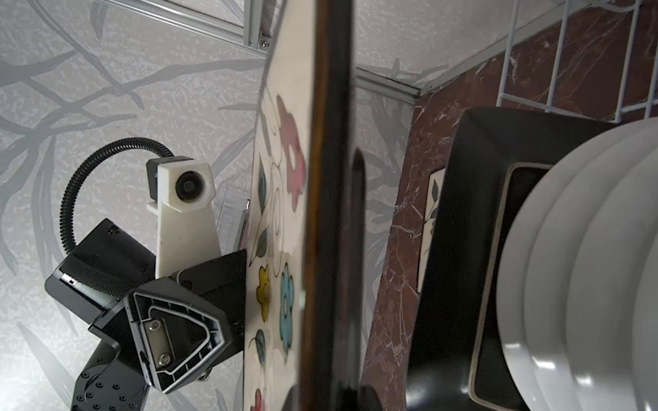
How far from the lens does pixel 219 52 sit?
735 millimetres

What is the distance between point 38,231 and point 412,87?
33.48 inches

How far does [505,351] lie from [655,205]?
100 mm

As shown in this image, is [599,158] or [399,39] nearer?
[599,158]

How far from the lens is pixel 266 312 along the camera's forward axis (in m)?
0.182

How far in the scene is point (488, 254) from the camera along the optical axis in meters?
0.203

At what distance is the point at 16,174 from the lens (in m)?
0.650

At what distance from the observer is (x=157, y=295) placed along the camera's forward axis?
0.659 feet

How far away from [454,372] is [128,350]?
0.268 m

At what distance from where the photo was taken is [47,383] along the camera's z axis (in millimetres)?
675

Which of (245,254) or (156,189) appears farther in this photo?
(245,254)

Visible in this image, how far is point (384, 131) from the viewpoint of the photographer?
831mm

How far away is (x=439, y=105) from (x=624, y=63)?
358 mm

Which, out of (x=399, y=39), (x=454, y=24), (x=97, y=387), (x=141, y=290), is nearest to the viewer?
(x=141, y=290)

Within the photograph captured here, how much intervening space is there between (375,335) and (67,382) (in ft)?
2.112

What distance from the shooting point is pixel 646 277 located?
0.131 meters

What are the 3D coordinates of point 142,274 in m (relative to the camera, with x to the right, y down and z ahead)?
(-0.159, 0.055, 0.287)

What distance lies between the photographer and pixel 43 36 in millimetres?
654

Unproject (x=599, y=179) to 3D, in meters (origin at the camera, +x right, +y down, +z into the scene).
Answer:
(0.136, -0.012, 0.170)

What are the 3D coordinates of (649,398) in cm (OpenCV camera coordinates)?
(12.0, 6.8, 12.7)

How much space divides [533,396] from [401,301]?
1.604 feet

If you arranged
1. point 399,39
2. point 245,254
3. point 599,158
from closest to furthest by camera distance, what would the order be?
point 599,158 < point 245,254 < point 399,39

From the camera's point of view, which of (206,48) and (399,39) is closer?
(399,39)
